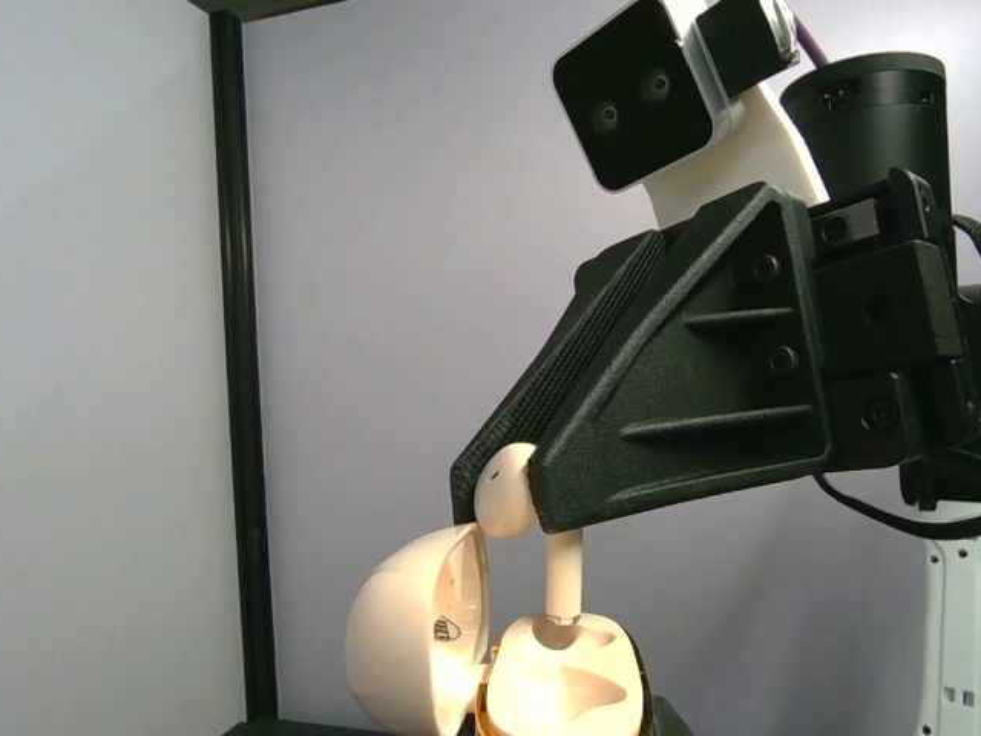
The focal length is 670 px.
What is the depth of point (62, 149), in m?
0.670
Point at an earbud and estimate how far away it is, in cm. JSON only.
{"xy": [506, 489], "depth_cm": 11.6}
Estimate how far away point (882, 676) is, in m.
0.697
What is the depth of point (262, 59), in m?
0.881
